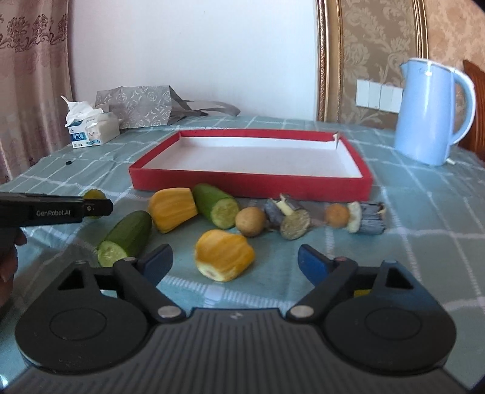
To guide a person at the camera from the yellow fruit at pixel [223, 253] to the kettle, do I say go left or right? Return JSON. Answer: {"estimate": "right"}
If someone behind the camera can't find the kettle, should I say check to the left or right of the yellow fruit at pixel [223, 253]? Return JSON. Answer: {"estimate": "right"}
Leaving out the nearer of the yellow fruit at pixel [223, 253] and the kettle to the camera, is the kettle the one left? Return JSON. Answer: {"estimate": "yes"}
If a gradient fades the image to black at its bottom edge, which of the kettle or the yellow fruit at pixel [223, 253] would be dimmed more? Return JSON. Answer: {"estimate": "the yellow fruit"}
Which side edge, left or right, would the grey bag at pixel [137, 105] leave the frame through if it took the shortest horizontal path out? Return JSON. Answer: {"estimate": "left"}
